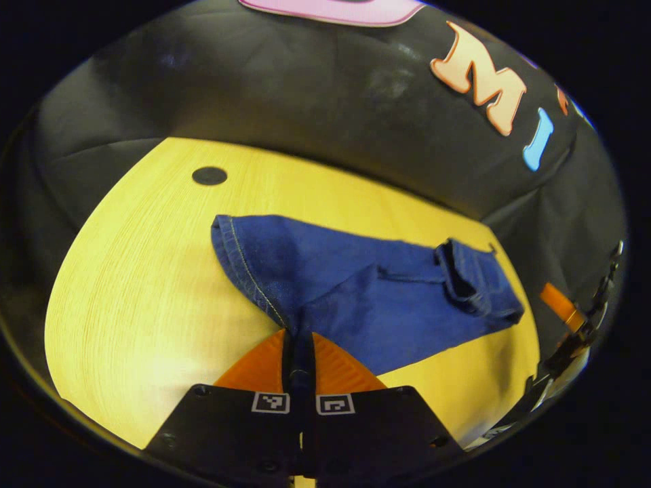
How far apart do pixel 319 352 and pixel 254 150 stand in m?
0.395

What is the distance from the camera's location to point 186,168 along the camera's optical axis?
0.900 feet

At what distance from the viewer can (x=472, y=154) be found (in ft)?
1.335

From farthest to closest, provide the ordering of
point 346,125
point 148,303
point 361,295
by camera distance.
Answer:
1. point 346,125
2. point 361,295
3. point 148,303

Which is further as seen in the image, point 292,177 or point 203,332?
point 292,177

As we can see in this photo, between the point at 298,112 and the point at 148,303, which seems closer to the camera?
the point at 148,303

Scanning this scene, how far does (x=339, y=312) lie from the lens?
0.210 metres

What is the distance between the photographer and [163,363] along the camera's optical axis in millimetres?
116

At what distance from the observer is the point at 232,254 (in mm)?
201

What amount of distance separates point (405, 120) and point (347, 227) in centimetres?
26.6

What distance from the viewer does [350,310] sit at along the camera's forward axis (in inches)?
8.50

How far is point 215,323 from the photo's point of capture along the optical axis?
162 millimetres

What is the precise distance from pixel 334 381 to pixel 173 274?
7.15 inches

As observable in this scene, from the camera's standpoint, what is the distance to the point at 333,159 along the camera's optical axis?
410mm

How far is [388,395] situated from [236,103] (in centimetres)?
43.0

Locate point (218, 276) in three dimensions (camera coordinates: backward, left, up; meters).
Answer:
(-0.192, 0.105, -0.037)

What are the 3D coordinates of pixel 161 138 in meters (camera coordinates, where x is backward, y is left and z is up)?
(-0.290, 0.318, 0.245)

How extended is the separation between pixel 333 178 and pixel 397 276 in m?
0.247

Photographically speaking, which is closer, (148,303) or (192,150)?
(148,303)

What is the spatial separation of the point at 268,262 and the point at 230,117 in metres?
0.303

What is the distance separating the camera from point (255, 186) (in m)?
0.307

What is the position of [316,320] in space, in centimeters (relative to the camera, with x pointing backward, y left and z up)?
(-19.2, 0.8, -8.1)

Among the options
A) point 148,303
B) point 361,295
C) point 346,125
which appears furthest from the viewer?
point 346,125
